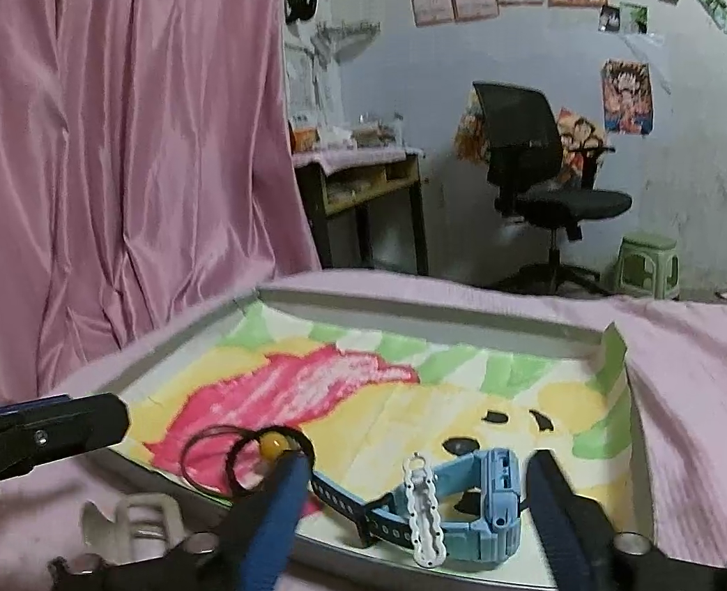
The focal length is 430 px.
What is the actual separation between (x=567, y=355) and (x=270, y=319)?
28.2 cm

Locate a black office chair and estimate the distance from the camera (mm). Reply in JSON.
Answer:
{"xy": [534, 171], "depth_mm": 1628}

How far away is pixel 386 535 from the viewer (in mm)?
171

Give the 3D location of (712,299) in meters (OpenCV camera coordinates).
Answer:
(1.741, -0.038, 1.635)

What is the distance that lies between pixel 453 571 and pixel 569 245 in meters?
2.038

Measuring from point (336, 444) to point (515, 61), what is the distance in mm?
2052

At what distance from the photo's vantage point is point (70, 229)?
0.726 metres

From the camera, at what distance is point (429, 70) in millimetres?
1896

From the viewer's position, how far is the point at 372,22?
1875 mm

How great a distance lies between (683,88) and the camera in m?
1.446

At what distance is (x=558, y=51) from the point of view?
164.3 cm

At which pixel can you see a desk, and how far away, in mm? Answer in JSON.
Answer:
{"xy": [367, 178], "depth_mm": 1484}

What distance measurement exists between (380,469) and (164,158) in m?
0.942

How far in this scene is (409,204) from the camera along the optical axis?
2.138 metres

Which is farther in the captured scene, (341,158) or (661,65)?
(661,65)

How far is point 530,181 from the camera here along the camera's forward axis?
5.490 ft

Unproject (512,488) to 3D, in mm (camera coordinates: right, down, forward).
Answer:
(61, 79, 157)

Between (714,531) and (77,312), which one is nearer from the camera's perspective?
(714,531)

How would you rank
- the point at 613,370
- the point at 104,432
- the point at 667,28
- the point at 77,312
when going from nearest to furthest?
1. the point at 104,432
2. the point at 613,370
3. the point at 77,312
4. the point at 667,28

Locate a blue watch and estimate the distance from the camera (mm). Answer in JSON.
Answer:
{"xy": [488, 506], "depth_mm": 155}

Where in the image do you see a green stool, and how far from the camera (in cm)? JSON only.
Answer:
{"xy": [649, 266], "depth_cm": 158.2}

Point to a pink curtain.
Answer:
(60,123)
